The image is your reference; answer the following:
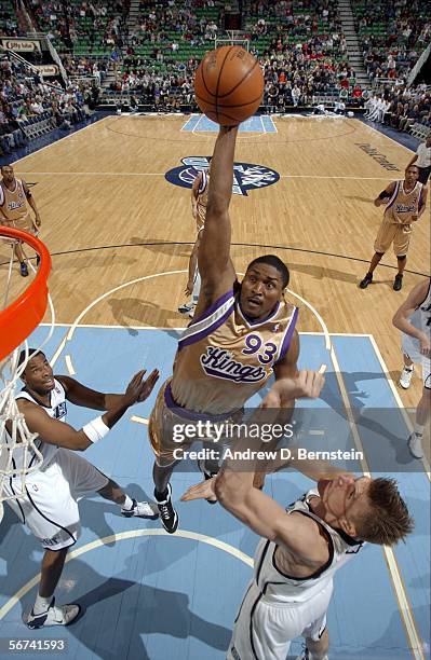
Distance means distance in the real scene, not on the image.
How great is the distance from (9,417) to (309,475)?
7.96ft

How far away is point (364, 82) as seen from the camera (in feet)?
84.3

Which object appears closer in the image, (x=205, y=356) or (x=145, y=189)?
(x=205, y=356)

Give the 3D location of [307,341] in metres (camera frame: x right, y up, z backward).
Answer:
(1.18, -0.15, -5.75)

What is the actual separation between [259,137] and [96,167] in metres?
7.49

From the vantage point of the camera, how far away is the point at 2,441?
8.48 feet

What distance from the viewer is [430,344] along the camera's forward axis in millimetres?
3756

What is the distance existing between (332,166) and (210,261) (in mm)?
13109

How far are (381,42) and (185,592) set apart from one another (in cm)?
3243

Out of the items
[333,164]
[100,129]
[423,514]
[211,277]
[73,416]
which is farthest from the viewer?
[100,129]

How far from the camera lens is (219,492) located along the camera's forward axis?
1887mm

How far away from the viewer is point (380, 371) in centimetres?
525

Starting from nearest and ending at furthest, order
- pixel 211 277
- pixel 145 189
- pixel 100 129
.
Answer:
pixel 211 277 → pixel 145 189 → pixel 100 129

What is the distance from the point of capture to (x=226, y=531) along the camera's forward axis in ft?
11.6

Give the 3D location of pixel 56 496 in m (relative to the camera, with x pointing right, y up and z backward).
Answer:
(-0.96, -1.01, -2.71)

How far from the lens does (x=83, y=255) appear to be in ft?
26.2

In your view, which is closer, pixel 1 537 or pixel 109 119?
pixel 1 537

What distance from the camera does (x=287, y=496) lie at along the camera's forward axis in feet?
12.4

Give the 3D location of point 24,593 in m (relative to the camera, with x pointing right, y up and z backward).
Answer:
(-1.33, -1.84, -3.10)

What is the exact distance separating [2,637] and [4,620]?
10cm

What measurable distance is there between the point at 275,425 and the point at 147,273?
5.15m

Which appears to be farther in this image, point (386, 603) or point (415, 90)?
point (415, 90)

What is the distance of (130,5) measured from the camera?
30.6m
